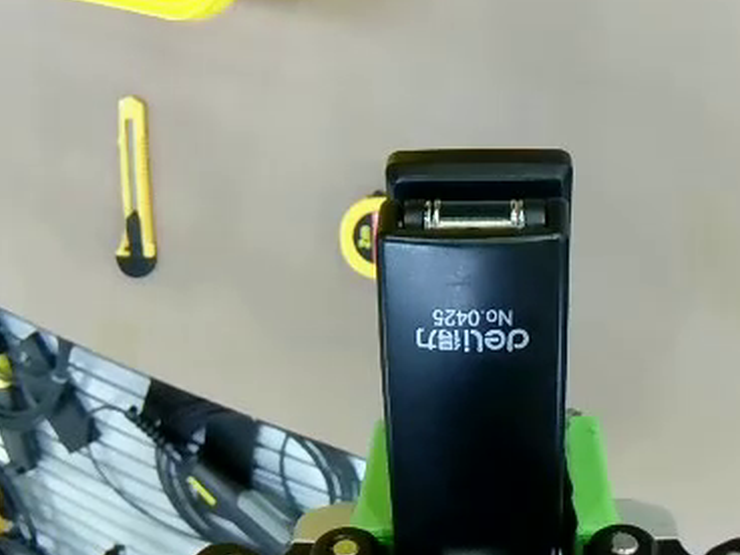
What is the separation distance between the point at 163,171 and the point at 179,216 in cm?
3.7

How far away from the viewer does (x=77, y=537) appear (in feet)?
3.031

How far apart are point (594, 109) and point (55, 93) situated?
0.436 m

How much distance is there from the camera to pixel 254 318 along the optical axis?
57.9cm

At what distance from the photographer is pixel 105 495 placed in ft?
2.886

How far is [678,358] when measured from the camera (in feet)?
1.644

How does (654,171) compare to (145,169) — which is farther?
(145,169)

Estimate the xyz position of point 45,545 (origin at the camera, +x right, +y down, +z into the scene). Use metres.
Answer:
(-0.479, 0.385, 0.943)

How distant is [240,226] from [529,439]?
478 millimetres

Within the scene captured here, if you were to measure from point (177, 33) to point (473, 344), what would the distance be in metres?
0.499

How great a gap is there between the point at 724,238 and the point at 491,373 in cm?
43.6

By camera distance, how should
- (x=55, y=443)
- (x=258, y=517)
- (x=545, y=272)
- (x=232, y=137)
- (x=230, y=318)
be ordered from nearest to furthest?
(x=545, y=272) < (x=232, y=137) < (x=230, y=318) < (x=258, y=517) < (x=55, y=443)

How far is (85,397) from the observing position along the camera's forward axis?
0.841m

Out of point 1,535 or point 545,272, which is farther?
point 1,535

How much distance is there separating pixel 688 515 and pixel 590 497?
1.653 ft

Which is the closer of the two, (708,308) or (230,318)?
(708,308)

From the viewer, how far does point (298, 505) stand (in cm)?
79.9

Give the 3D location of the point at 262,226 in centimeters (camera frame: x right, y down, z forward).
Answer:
(-8.3, -3.8, 55.5)

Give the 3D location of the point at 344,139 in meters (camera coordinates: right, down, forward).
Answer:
(-0.019, -0.098, 0.518)

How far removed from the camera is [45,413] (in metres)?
0.816

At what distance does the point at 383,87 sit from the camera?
0.501 m

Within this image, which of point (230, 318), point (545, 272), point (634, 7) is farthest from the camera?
point (230, 318)

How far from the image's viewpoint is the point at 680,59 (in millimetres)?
442
